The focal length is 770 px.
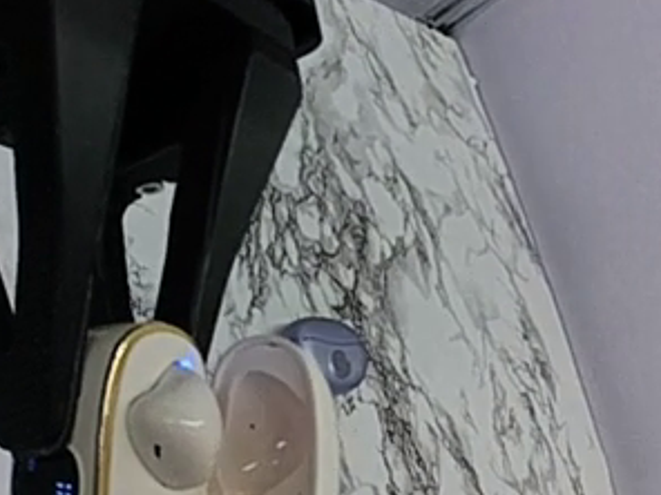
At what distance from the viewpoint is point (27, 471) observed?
0.11 metres

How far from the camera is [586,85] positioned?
802 mm

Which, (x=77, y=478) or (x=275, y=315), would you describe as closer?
(x=77, y=478)

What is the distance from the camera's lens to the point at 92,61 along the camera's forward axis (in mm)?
109

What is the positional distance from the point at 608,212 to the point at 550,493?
1.006 feet

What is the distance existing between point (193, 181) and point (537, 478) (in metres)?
0.55

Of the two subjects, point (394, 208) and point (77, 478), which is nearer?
point (77, 478)

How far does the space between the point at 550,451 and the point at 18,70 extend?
2.023 feet

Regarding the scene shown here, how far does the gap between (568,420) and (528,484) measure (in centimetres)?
11.4

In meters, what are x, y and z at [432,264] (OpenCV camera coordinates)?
(0.083, 0.014, 0.629)

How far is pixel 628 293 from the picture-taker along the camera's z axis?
744 millimetres

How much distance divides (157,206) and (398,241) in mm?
246

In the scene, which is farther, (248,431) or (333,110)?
(333,110)

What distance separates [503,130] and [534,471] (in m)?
0.41

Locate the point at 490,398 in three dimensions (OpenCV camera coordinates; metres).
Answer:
(0.129, 0.121, 0.604)

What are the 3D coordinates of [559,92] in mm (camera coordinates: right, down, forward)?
(256, -171, 823)

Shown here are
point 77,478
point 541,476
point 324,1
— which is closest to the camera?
point 77,478

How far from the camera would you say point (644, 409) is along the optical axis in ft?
2.34

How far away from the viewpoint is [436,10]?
913 mm

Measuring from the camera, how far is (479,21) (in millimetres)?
906

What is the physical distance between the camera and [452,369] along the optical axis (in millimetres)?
583

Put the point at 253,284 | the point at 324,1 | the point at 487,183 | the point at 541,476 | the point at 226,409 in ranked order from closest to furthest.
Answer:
the point at 226,409 → the point at 253,284 → the point at 541,476 → the point at 324,1 → the point at 487,183

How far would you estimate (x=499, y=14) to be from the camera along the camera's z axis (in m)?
0.89
